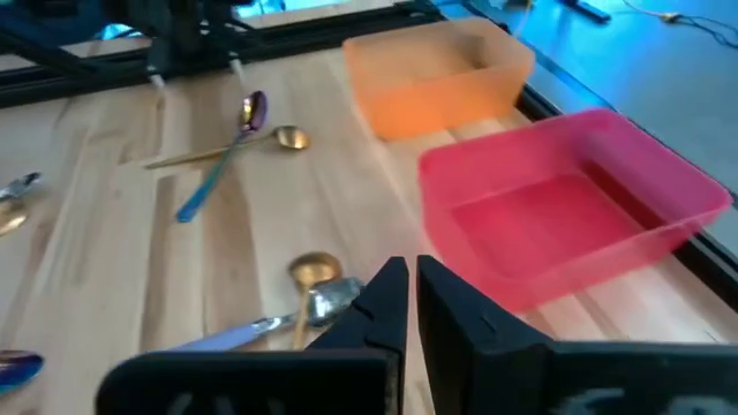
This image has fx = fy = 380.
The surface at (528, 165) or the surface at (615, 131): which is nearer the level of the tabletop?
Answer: the surface at (528, 165)
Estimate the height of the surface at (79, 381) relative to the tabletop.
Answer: 0.0 cm
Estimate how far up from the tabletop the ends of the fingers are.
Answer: 16.1 cm
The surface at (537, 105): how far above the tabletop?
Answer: 1.7 cm
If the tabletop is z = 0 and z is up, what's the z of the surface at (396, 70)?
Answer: 2.1 cm
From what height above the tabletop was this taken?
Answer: 25.5 cm
